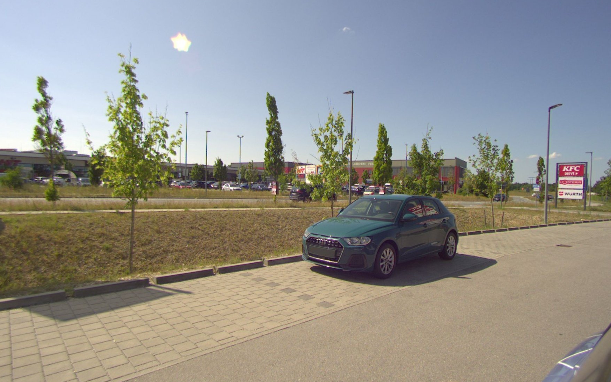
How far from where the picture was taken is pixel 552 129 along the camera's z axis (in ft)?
61.1

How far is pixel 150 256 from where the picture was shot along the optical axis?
11.2 m

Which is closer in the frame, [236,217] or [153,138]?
[153,138]

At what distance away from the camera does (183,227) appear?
44.1ft

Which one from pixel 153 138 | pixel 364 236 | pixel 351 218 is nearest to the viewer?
pixel 364 236

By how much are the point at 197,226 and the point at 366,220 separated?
9262mm

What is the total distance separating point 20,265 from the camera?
8.89m

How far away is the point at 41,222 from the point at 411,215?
432 inches

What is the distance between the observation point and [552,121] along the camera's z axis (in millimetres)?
18560

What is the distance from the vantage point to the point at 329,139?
48.8 feet

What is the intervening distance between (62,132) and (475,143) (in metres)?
23.7

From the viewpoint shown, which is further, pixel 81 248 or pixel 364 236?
pixel 81 248

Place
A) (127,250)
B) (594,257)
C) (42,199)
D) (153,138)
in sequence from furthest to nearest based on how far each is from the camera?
1. (42,199)
2. (127,250)
3. (153,138)
4. (594,257)

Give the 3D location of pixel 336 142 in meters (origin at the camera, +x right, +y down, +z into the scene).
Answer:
(1.28, -1.98, 14.62)

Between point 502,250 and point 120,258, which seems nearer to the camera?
point 502,250

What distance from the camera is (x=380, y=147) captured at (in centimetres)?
2956

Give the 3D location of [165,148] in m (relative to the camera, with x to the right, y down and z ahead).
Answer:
(-3.81, -1.11, 9.26)

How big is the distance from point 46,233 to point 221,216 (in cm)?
660

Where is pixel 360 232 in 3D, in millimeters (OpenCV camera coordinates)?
(934, 686, 5949)

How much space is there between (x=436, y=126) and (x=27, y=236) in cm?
1840

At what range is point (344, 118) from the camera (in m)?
14.5

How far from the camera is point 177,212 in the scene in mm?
14457

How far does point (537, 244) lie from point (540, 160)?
1801 inches
